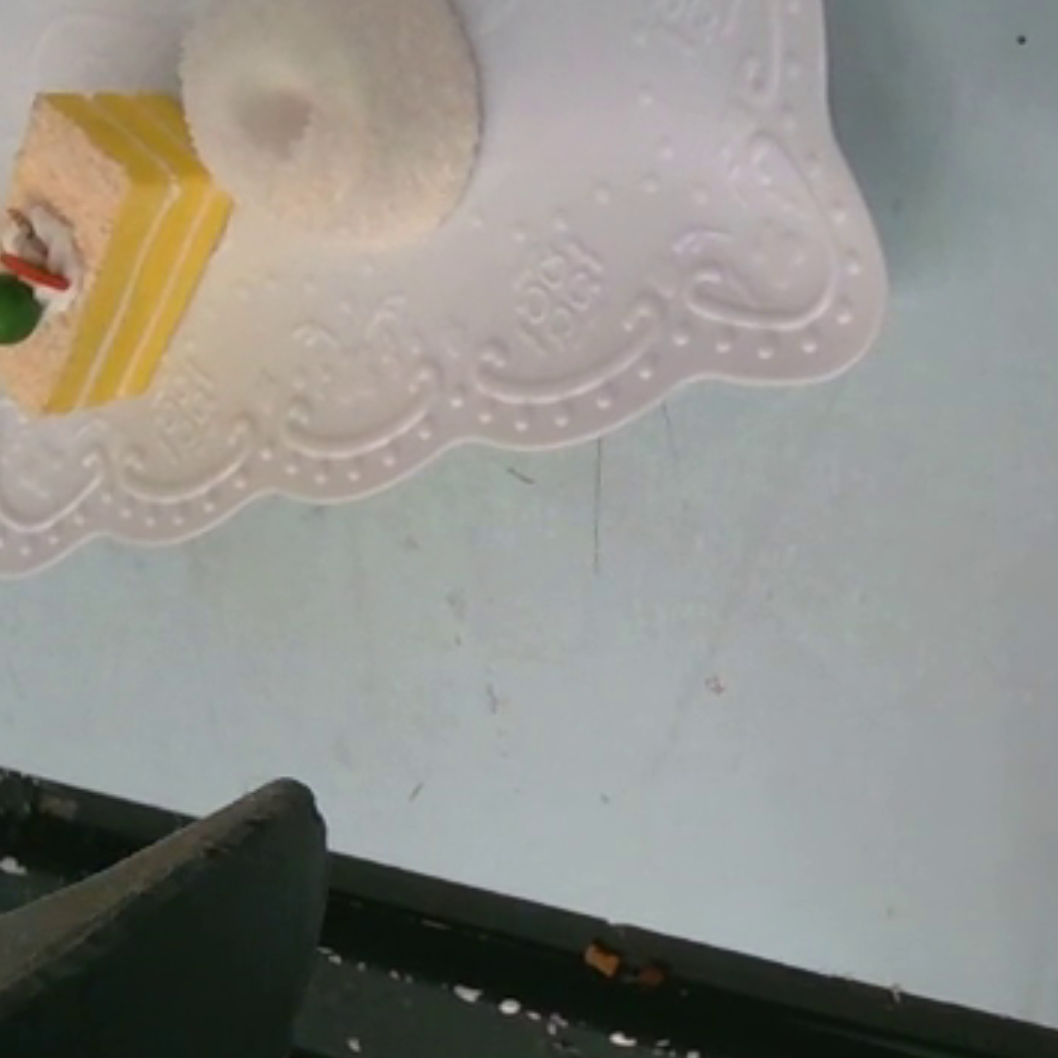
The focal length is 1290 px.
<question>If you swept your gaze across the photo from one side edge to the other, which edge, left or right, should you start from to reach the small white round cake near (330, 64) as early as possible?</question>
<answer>left</answer>
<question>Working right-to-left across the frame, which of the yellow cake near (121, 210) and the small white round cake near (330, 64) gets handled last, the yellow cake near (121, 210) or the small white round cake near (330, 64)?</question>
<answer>the yellow cake</answer>
